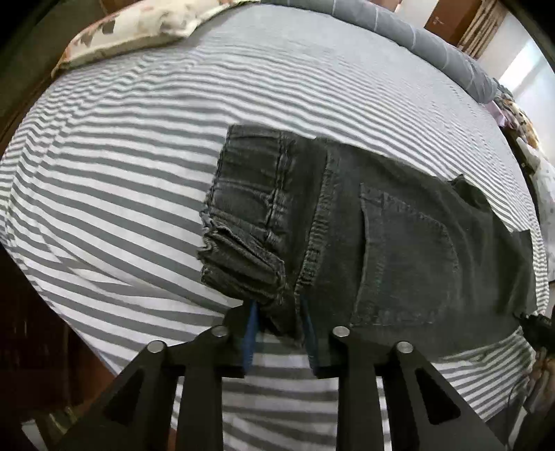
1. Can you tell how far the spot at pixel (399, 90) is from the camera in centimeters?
31.2 centimeters.
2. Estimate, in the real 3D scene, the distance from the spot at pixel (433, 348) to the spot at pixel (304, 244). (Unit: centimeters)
17.4 centimeters.
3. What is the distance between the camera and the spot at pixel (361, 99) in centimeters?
26.1 centimeters.
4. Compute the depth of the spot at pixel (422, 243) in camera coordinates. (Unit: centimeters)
18.0 centimeters.
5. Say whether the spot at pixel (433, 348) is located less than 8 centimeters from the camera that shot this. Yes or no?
No.
